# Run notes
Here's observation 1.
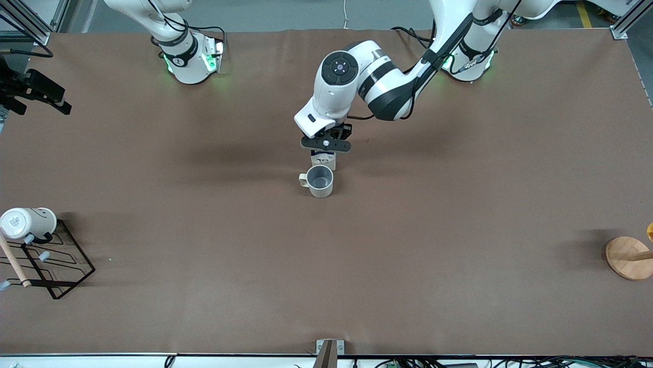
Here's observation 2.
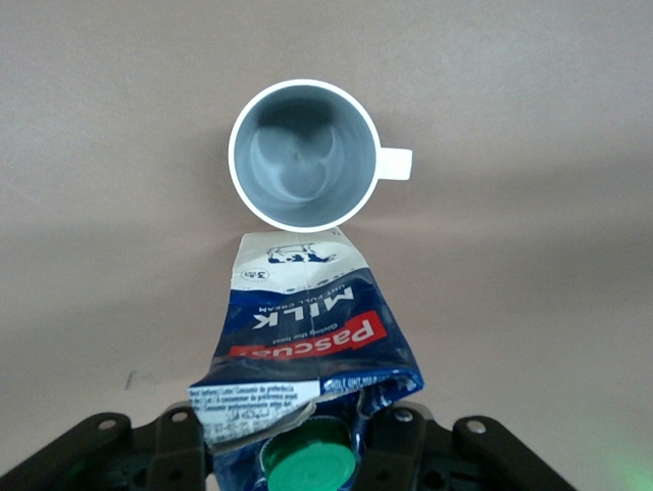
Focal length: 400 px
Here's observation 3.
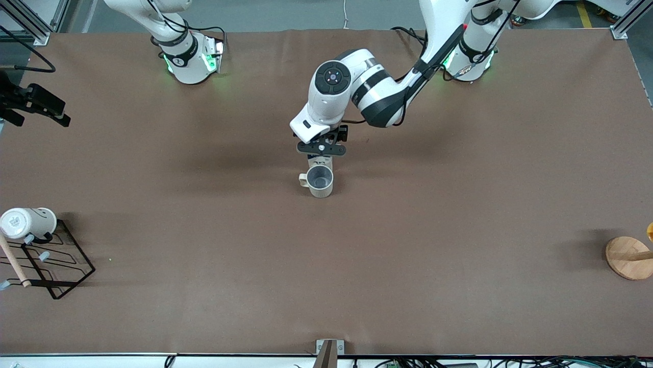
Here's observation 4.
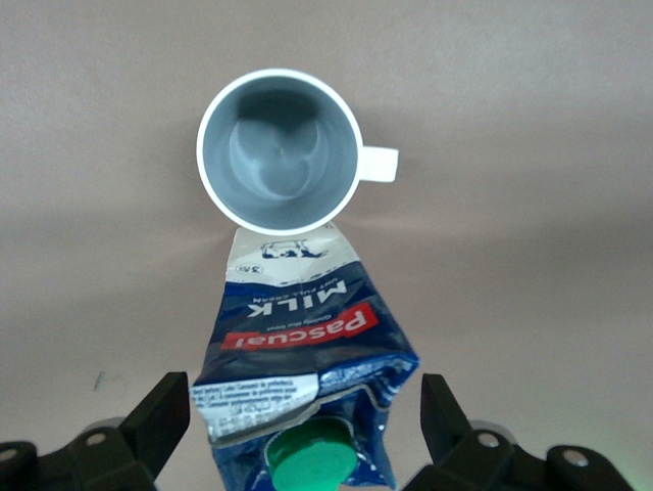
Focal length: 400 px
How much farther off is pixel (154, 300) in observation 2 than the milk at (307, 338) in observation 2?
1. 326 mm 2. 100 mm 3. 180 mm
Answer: 3.
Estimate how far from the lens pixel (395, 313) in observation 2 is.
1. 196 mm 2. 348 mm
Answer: 2.
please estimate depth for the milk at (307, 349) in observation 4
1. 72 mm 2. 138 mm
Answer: 2.
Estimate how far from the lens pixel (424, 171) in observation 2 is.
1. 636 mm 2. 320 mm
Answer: 2.
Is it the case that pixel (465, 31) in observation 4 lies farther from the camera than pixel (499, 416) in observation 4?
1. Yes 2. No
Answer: 2.
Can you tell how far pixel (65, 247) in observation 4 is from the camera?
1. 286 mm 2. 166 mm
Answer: 1.
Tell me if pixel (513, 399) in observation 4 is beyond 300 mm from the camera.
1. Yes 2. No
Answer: 1.
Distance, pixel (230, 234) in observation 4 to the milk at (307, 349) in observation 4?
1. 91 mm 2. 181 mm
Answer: 2.
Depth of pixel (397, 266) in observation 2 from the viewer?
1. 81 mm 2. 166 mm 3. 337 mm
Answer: 3.
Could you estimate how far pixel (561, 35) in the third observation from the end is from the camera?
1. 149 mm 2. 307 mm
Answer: 2.
